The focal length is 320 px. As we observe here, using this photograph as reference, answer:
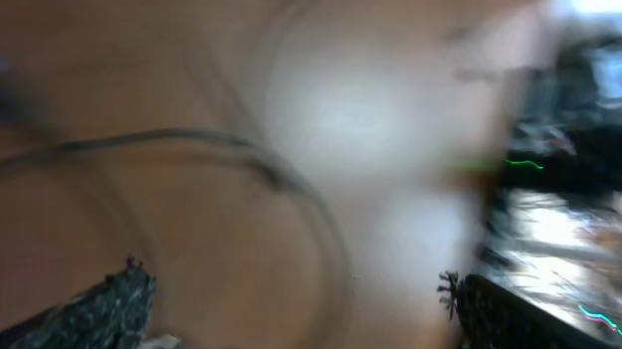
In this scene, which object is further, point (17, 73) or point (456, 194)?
point (456, 194)

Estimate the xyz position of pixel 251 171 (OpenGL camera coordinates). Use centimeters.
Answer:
(-4.3, 0.2, -23.4)

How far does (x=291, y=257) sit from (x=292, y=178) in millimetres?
62

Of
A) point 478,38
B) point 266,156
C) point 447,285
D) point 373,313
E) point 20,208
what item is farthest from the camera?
point 478,38

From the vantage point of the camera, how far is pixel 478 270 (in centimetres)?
43.1

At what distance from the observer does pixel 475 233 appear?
444 millimetres

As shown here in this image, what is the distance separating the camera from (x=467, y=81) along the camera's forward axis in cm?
43.4

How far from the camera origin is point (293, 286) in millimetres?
255

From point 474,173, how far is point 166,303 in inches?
16.00

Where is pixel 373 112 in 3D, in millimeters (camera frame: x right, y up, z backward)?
(61, 60, -316)

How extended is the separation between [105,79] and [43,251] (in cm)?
9.6

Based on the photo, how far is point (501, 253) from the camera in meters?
0.435

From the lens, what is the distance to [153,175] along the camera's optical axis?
0.636ft

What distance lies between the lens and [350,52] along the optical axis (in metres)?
0.298

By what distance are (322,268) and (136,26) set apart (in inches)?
8.64

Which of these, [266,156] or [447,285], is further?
[447,285]

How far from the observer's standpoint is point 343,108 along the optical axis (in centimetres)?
29.2

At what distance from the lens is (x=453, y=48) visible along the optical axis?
41.3 cm

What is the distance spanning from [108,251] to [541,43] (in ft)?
2.398

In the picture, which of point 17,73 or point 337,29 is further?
point 337,29

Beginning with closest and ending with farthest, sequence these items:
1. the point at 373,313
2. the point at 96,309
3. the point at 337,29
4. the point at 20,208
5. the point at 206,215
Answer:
the point at 96,309 → the point at 20,208 → the point at 206,215 → the point at 337,29 → the point at 373,313

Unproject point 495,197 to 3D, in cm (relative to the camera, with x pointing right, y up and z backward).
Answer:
(26.8, -3.3, -46.9)

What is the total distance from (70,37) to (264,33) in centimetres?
12.2
